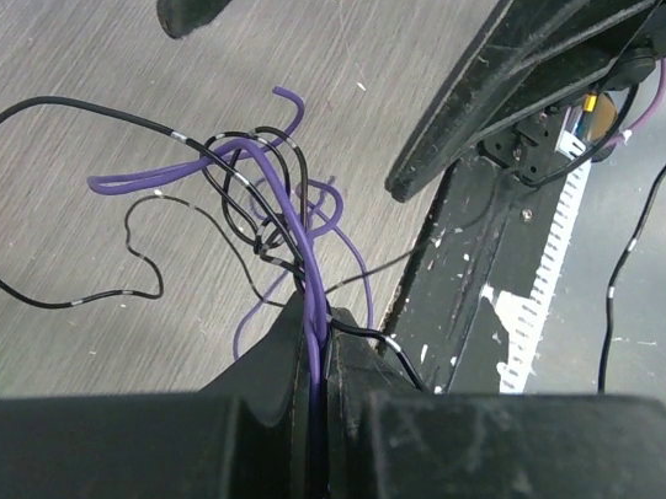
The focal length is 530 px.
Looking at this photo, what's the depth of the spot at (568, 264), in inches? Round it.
From the viewpoint of this photo, the spot at (568, 264) is 19in away.
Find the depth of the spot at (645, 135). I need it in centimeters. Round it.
Along the camera's viewing axis, the spot at (645, 135) is 55cm out.
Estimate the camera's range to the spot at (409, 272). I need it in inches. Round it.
Seen from the camera, the spot at (409, 272) lies at a depth of 17in.
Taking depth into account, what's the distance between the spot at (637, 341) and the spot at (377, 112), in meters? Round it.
The straight-line distance between the spot at (637, 341) and the spot at (377, 112) is 0.32m.
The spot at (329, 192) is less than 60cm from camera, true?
yes
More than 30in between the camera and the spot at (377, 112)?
no
